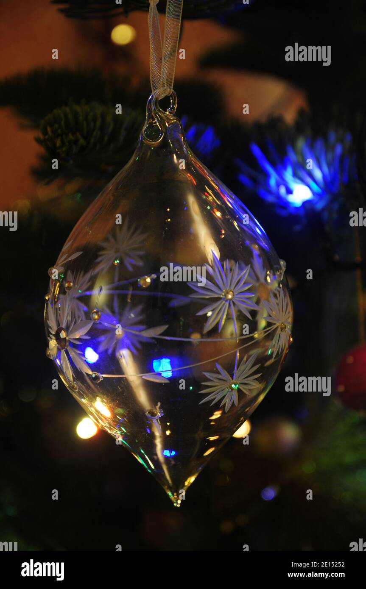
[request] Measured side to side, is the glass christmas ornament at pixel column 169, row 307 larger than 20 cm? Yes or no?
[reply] no
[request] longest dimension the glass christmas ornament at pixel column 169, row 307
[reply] 13.0 cm
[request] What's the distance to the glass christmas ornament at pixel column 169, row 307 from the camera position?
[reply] 26.2 cm
